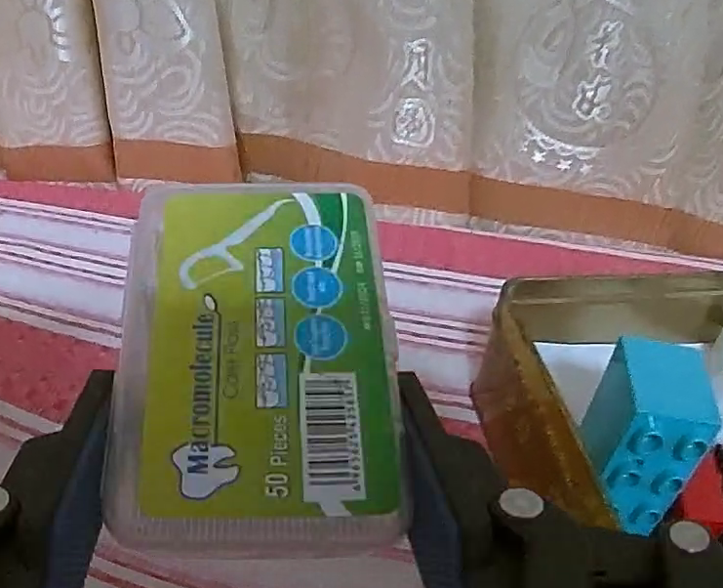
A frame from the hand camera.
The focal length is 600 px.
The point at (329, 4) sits 12.9in from the camera.
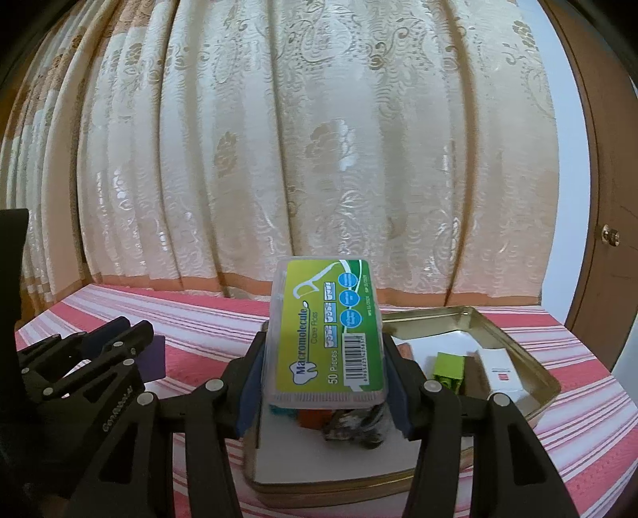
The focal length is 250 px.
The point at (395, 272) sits 16.2in from the camera.
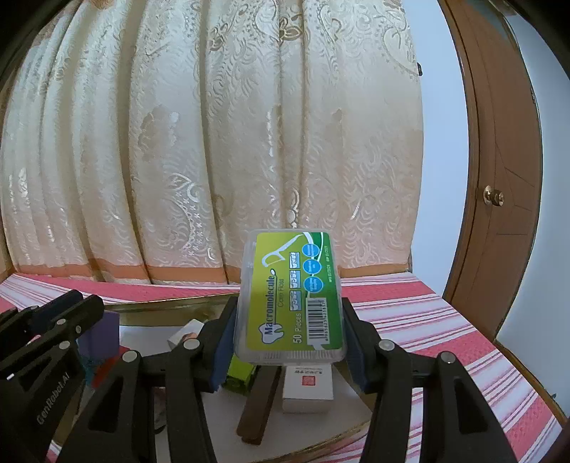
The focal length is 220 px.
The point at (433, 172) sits 16.8in from the camera.
